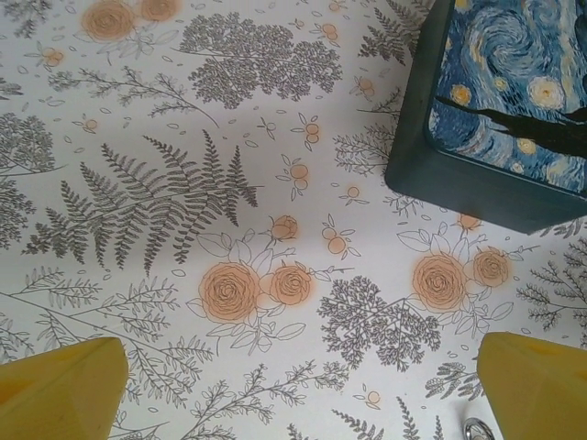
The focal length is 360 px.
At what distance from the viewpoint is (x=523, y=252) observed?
0.265 meters

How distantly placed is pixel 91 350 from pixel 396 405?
207 millimetres

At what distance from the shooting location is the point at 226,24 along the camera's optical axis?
0.294 m

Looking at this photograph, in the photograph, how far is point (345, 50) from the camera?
0.975ft

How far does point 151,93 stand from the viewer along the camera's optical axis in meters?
0.272

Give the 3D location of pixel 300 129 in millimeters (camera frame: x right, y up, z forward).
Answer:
(3, 70, 275)

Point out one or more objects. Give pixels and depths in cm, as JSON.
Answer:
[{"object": "tin", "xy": [495, 120], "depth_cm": 20.4}]

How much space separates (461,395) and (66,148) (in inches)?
12.71

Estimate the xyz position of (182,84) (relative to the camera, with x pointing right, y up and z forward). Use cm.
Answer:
(-8.9, 10.5, 27.6)

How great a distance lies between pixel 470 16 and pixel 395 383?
23.9cm

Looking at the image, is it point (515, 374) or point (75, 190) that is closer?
point (515, 374)

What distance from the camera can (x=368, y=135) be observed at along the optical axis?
0.278 metres

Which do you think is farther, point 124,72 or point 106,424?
point 124,72

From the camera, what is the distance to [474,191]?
0.227m

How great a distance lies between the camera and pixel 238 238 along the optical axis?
24.9cm

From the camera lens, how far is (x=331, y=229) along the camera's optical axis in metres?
0.256

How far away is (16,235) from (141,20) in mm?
190
